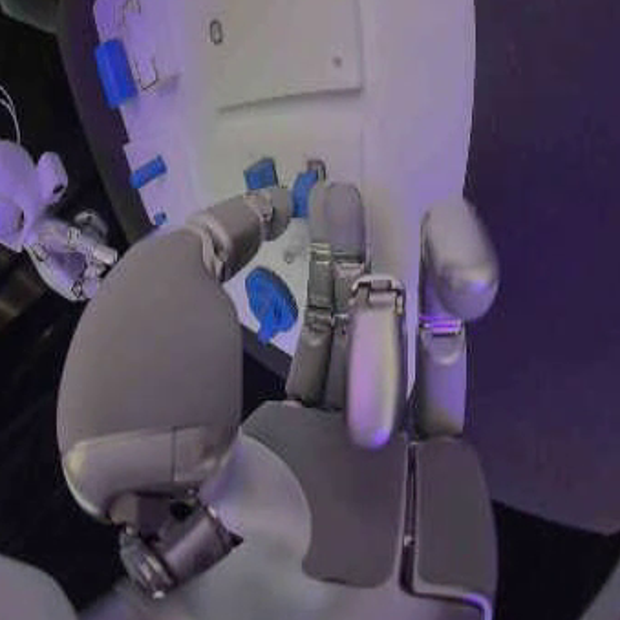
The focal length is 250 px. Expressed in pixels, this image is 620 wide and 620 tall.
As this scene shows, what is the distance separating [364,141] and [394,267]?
2.38 inches

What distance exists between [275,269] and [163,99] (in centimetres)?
16.0

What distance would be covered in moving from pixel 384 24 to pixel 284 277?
0.158m

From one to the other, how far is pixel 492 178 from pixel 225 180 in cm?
17.3

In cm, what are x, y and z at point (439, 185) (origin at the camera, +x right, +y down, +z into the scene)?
(6.4, -4.5, 10.5)

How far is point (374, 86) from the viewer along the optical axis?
0.306 feet

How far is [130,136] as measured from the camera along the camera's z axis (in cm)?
21.4

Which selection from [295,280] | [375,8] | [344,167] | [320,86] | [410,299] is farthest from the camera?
[295,280]

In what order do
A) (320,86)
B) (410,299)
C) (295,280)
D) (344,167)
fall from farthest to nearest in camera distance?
(295,280) → (410,299) → (344,167) → (320,86)

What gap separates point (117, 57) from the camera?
13.8 cm

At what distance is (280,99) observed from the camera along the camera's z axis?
0.118m

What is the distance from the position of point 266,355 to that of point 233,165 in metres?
0.203

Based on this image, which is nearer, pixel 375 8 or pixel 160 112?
pixel 375 8

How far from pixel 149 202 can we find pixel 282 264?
8.03 inches

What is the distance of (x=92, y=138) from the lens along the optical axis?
0.296 m

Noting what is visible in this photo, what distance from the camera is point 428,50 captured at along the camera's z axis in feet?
0.240

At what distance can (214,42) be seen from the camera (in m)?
0.107

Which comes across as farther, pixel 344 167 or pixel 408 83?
pixel 344 167

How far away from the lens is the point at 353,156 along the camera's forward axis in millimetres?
118

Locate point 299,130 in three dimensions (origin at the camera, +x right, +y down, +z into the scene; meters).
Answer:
(-0.004, -0.079, 0.123)

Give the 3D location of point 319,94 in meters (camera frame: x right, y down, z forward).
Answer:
(0.007, -0.087, 0.107)

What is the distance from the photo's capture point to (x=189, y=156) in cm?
18.0

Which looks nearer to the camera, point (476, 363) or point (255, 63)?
point (255, 63)
